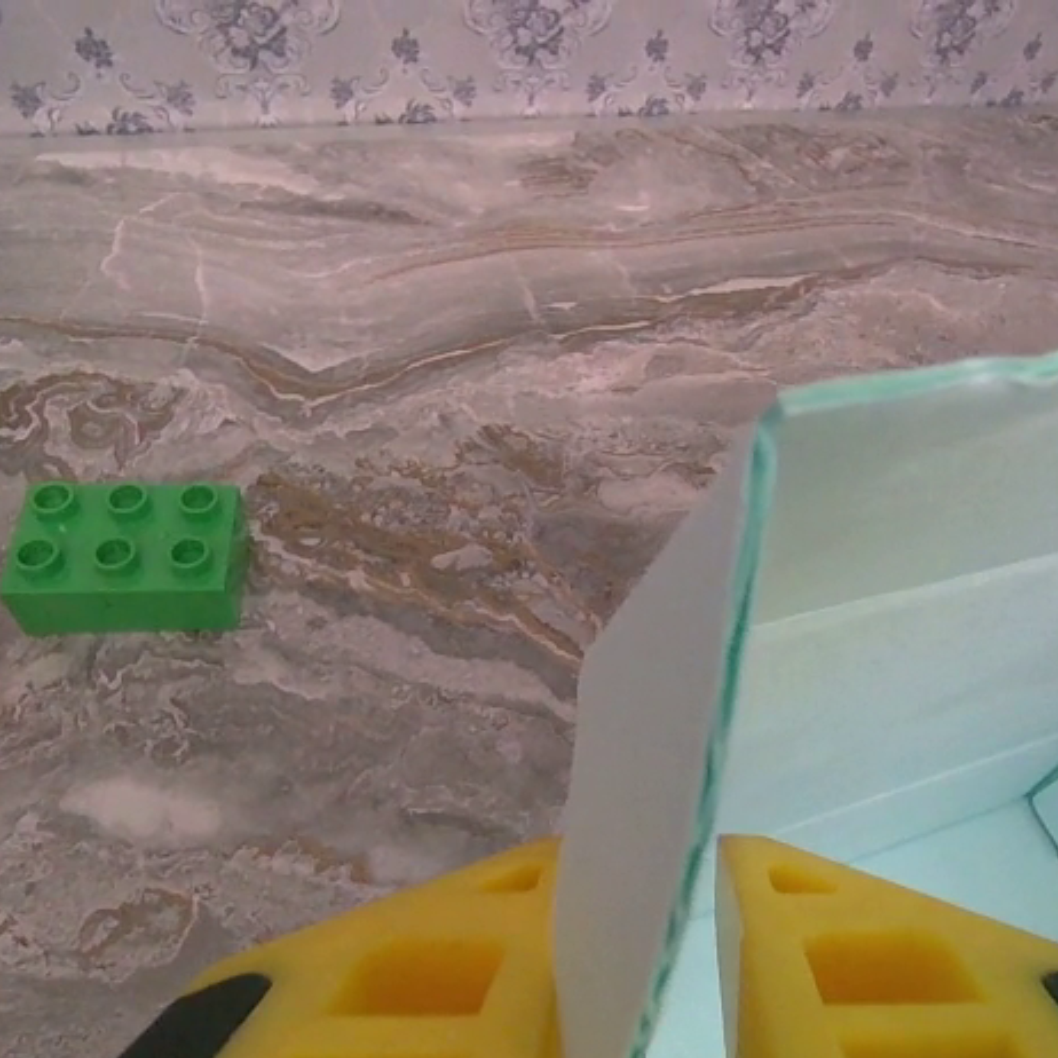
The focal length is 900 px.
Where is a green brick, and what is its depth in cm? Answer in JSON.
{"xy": [108, 559], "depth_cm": 20.9}
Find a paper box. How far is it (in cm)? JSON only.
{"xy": [974, 601], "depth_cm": 9.3}
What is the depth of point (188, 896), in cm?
18.9
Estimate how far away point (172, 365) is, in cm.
27.1
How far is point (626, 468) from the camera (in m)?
0.28
